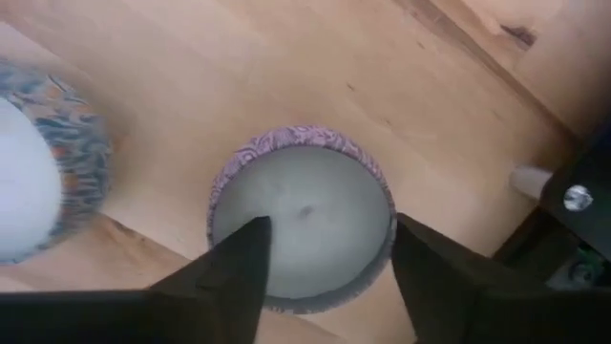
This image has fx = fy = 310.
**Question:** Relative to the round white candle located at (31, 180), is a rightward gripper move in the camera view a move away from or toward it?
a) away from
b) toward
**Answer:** a

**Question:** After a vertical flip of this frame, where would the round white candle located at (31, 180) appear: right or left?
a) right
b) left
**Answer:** b

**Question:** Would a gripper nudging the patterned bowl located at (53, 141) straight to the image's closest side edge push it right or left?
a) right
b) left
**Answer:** b

